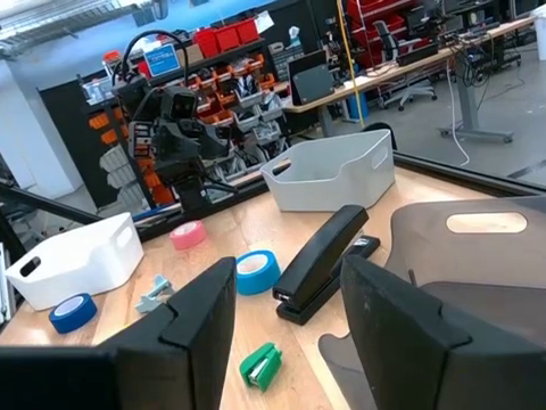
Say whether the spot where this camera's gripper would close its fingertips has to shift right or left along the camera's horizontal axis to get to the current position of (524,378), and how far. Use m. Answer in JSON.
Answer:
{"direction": "right", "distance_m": 0.026}

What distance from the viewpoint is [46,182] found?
4.272 m

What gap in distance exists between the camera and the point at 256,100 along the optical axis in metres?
2.350

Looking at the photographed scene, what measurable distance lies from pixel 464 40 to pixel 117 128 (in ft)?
8.409

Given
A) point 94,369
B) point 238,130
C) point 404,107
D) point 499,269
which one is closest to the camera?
point 94,369

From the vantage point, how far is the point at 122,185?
2.787 metres

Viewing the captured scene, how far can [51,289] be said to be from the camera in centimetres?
56.7

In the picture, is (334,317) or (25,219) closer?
(334,317)

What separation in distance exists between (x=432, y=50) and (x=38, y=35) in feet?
13.121

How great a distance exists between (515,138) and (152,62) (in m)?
2.645

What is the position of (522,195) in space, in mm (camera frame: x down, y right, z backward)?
(-11, 281, -430)

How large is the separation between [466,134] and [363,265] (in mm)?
3444

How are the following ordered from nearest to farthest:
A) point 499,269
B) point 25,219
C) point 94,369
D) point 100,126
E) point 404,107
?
1. point 94,369
2. point 499,269
3. point 100,126
4. point 25,219
5. point 404,107

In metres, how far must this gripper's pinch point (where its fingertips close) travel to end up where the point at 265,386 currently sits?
0.234

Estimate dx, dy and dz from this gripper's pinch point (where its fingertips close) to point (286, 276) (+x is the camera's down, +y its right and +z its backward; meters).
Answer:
(0.053, 0.009, -0.270)

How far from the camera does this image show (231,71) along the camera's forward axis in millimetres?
2328

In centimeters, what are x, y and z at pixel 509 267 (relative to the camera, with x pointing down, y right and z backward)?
(5.2, 19.8, -31.9)

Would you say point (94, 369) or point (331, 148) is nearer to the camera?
point (94, 369)

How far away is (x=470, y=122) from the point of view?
10.100 feet

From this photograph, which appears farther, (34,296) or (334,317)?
(34,296)

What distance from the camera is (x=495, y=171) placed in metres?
2.477

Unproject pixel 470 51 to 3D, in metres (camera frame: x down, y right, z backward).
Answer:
(-1.132, 1.456, -2.805)

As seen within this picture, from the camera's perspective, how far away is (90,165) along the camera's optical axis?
4025 mm

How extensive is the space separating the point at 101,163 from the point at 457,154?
274.8 cm

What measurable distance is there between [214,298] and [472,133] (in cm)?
344.3

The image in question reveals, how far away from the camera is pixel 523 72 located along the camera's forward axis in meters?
4.419

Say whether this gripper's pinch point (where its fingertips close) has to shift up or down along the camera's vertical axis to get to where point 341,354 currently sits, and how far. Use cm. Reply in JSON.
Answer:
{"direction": "down", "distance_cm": 9.8}
